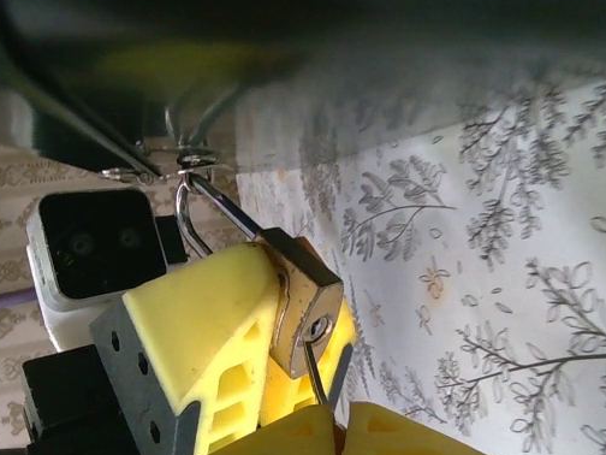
How far from the camera would you say the padlock at [302, 302] is?
A) 19.1 cm B) 10.8 cm
=> B
I'm trying to tell which is farther from the camera, point [120, 449] or the thin grey key at [318, 378].
A) point [120, 449] B) the thin grey key at [318, 378]
=> A
Say the depth of point [583, 219].
A) 22.4 cm B) 8.2 cm C) 13.6 cm
=> B
How far back from the lens is point [492, 436]?
A) 12.2 cm B) 22.8 cm
=> A
How much farther into the scene does point [408, 264] lie than point [227, 320]?
A) 2.7 cm B) 1.4 cm C) 9.8 cm D) 5.1 cm
=> D
If you measured straight from the padlock at [302, 302] to the thin grey key at [318, 378] with a ruler, what would you get in centimetres?
=> 2.5 cm
Find the depth of point [492, 255].
A) 11.1 cm B) 40.6 cm C) 21.3 cm
=> A
Taking 6 cm as the threshold, is point [304, 370] beyond it from the camera?
A) No B) Yes
=> B
